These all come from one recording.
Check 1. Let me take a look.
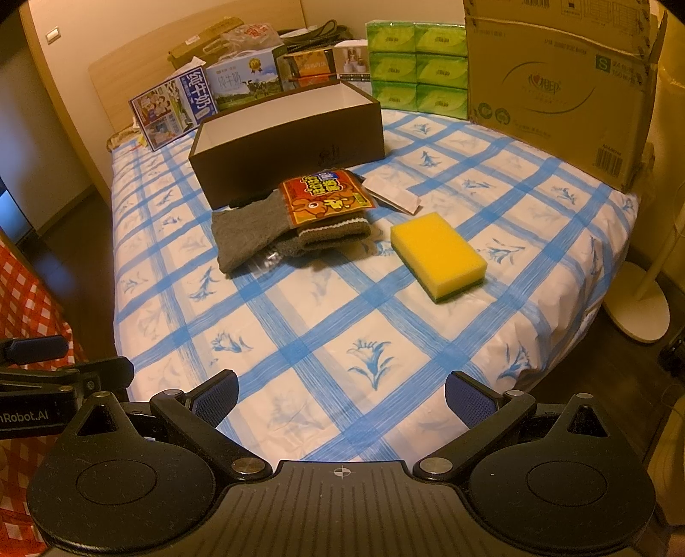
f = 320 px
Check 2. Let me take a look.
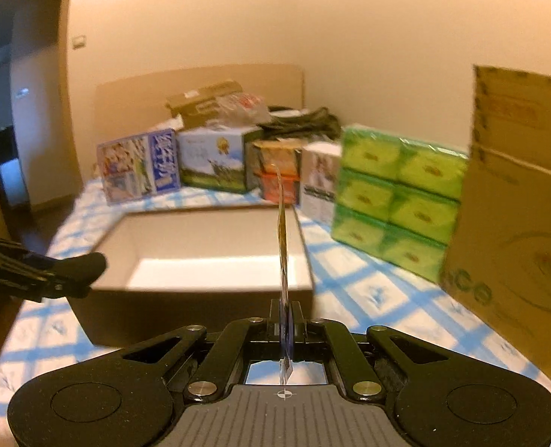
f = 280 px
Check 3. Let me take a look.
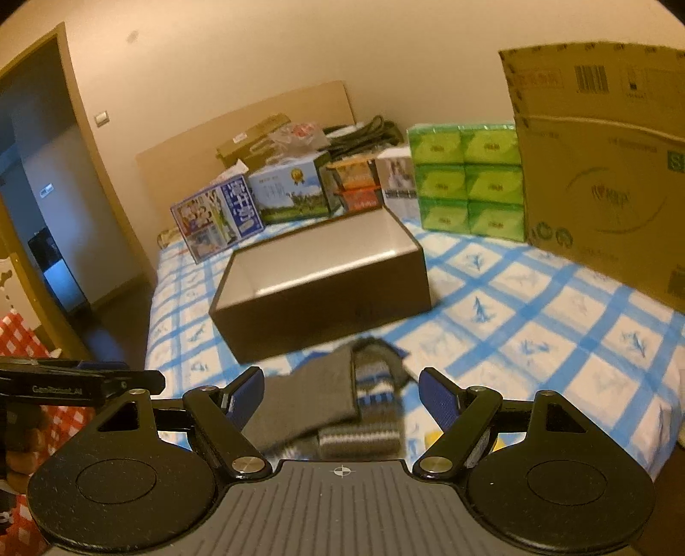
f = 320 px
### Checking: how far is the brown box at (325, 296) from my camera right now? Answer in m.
0.471 meters

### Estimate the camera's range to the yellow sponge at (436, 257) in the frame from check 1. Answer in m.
0.346 meters

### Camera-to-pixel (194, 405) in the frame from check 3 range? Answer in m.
0.081 meters

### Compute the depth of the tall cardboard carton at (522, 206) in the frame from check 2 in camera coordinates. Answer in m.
0.271 meters

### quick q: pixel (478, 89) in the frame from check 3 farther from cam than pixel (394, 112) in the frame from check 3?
No

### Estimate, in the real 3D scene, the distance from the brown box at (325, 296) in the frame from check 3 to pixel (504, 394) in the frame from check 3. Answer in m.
0.283 meters

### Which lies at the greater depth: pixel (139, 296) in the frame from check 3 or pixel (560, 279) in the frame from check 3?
Pixel (139, 296) in the frame from check 3

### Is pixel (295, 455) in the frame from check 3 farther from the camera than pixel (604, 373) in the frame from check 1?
No

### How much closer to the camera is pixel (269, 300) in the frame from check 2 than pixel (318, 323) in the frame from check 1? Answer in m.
0.050 meters

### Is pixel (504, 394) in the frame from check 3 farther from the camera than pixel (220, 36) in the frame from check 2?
No

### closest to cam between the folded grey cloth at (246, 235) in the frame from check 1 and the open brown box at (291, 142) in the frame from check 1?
The folded grey cloth

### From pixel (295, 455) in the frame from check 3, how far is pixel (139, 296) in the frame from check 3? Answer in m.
2.790 meters

